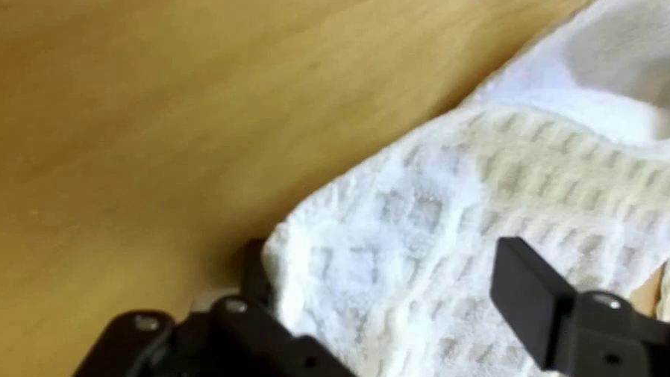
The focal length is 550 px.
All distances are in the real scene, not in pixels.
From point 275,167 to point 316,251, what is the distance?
0.100ft

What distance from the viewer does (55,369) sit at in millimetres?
138

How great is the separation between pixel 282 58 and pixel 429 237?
82 millimetres

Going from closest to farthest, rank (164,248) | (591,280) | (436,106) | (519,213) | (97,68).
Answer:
1. (97,68)
2. (164,248)
3. (436,106)
4. (519,213)
5. (591,280)

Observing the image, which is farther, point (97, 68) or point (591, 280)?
point (591, 280)

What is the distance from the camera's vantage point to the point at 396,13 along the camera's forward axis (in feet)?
0.52

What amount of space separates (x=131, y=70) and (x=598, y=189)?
0.624ft

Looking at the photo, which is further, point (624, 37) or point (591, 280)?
point (591, 280)

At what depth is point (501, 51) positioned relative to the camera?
0.19 meters

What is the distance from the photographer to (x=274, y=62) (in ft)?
0.46

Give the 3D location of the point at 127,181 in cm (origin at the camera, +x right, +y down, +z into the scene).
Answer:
(-5.1, -0.2, 13.0)

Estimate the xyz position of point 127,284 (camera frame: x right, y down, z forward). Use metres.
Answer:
(-0.055, 0.025, 0.141)

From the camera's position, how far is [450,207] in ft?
0.62

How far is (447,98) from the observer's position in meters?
0.18

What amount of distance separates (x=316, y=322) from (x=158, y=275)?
0.05 meters

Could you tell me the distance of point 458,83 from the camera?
0.18 meters

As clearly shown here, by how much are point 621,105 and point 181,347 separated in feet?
0.56

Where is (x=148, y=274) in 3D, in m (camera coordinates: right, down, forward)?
(-0.050, 0.023, 0.143)

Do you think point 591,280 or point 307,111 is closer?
point 307,111

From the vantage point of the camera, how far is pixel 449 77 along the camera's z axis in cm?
17.9

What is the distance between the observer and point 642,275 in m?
0.28

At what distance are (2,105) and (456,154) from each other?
0.13 meters

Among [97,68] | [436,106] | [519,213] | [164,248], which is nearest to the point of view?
[97,68]
